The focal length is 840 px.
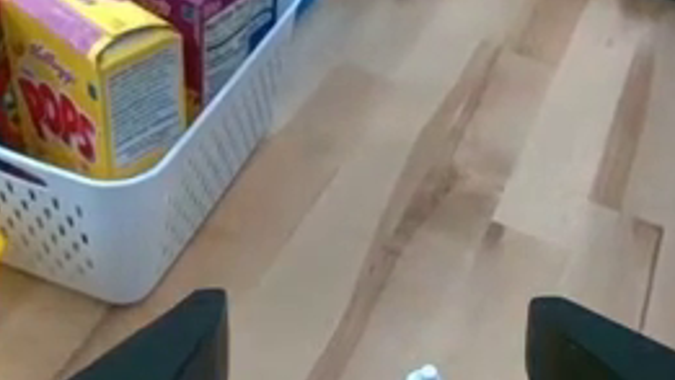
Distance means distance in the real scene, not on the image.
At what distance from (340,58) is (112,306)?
246 millimetres

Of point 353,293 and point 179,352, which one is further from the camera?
point 353,293

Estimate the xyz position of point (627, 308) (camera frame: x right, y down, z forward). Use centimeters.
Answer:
(14.3, 5.9, 42.0)

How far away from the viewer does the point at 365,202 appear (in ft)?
1.492

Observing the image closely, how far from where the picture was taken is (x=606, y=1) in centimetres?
65.7

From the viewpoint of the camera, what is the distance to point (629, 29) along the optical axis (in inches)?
24.66

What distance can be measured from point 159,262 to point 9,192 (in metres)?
0.074

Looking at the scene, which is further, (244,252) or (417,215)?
(417,215)

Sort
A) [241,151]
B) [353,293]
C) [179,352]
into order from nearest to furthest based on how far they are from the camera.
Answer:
[179,352], [353,293], [241,151]

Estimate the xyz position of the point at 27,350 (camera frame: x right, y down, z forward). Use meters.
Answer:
(-0.135, 0.070, 0.360)

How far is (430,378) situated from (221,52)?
0.167 metres

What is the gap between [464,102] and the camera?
0.535 meters

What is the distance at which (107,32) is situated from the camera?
30.7cm

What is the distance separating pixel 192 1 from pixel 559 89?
0.295 metres

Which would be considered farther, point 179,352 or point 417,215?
point 417,215

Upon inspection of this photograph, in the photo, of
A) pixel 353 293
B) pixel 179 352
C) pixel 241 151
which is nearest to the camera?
pixel 179 352

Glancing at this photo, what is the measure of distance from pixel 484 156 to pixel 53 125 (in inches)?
10.06

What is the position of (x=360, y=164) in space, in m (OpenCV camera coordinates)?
(0.013, -0.015, 0.478)

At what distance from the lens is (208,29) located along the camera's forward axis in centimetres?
35.8

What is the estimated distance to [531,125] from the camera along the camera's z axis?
52.4 cm

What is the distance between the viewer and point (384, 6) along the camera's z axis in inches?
24.18

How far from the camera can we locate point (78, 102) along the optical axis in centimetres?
32.0

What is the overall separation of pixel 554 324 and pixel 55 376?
0.987 feet
